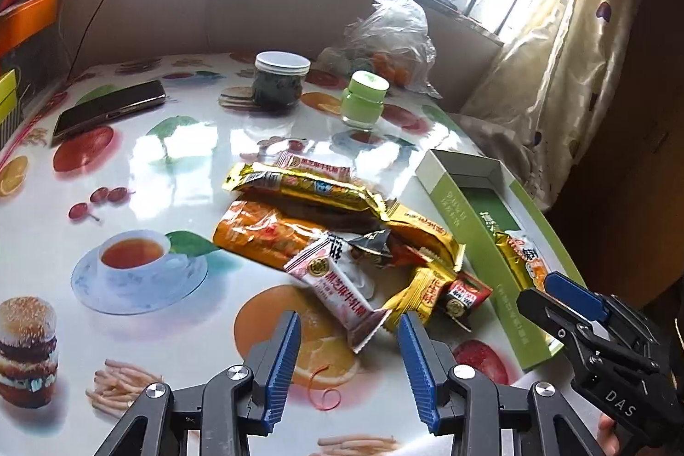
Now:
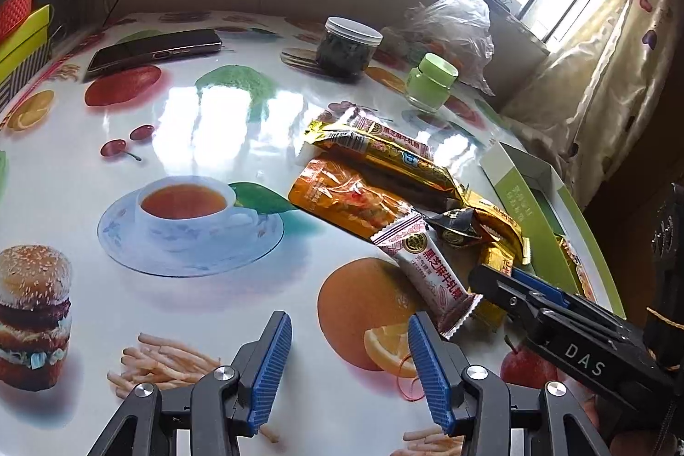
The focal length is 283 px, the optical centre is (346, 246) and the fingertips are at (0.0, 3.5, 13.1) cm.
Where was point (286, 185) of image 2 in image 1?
[211, 229]
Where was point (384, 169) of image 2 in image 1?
[302, 200]
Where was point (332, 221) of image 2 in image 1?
[248, 256]
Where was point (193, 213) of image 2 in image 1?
[139, 262]
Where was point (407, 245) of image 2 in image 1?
[312, 270]
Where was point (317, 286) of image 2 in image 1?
[234, 314]
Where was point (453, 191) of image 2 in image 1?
[370, 210]
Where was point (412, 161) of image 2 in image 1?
[324, 189]
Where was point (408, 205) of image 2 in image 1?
[323, 231]
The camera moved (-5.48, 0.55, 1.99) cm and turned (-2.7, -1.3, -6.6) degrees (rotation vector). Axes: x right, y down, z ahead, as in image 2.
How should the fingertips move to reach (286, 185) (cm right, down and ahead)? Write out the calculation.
Match in image 1: (211, 229)
Lens distortion: too large to triangulate
Estimated depth: about 17.5 cm
Right of the camera: about -3.8 cm
Down from the camera: about -3.9 cm
From the fingertips = (right, down, depth) - fingertips = (-3.8, -3.9, 17.5) - (0.0, 3.5, 13.1) = (-3.8, -7.4, 4.4) cm
Would the fingertips close on that exact spot? no
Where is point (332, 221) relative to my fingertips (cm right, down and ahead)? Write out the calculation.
Match in image 1: (248, 256)
Lens distortion: small
Without the rotation = (248, 256) rotated by (2.7, 1.3, 6.6) degrees = (255, 232)
Parallax in x = 255 - 332 = -77 px
Pixels from centre = 255 - 346 = -91 px
Depth = (focal length * move right - pixels from centre * move ahead) / parallax = (283 * (-5.48) - (-91) * 1.99) / (-77) = (-1550.84 - (-181.09)) / (-77) = -1369.75 / (-77) = 17.8 cm
Right of the camera = (x - centre x) * depth / focal length = (332 - 346) * 17.8 / 283 = -0.9 cm
Down from the camera = (y - centre y) * depth / focal length = (221 - 246) * 17.8 / 283 = -1.6 cm
From the fingertips = (right, down, depth) - fingertips = (-0.9, -1.6, 17.8) - (0.0, 3.5, 13.1) = (-0.9, -5.1, 4.7) cm
Would the fingertips close on that exact spot? no
